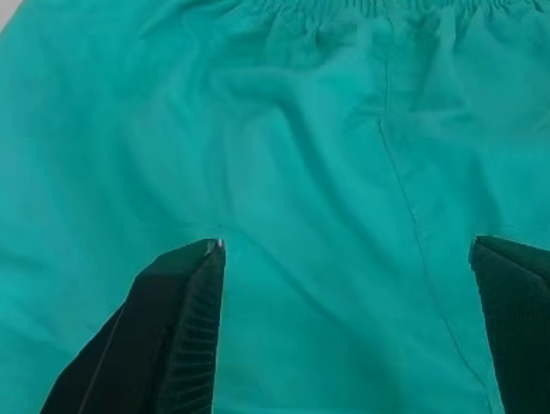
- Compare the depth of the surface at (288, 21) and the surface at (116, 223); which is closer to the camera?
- The surface at (116, 223)
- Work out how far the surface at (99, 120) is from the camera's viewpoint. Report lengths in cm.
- 19.3 cm
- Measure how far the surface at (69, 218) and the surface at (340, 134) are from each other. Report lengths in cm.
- 9.0 cm
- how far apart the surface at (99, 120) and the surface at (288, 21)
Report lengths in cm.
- 8.4 cm
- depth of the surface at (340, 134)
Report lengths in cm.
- 18.7 cm
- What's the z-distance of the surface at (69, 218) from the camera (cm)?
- 17.3 cm
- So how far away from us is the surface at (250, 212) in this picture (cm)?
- 17.2 cm
